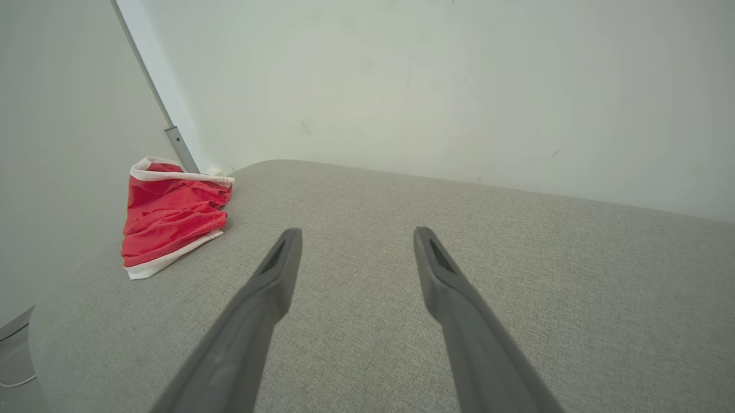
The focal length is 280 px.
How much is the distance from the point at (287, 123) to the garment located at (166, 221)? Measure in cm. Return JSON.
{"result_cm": 46.0}
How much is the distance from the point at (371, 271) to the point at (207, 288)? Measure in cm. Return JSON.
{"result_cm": 17.2}
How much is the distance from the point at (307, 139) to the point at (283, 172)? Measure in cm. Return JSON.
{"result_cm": 23.5}
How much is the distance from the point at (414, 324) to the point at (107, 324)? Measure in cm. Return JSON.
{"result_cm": 31.0}
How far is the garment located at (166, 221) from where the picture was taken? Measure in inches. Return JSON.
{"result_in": 13.8}
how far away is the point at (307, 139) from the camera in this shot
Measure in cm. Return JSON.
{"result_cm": 73.1}
